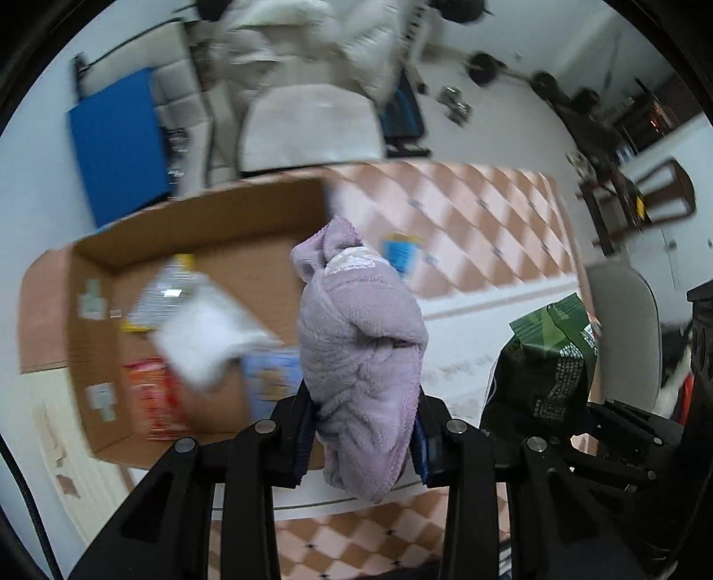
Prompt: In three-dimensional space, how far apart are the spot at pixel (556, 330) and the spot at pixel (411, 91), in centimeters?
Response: roughly 152.6 centimeters

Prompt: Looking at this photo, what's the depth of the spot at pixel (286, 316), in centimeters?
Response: 32.2 centimeters from the camera.

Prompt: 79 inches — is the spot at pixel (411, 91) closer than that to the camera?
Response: Yes.

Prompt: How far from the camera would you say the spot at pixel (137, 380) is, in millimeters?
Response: 257 millimeters.

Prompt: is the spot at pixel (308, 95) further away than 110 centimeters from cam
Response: No.

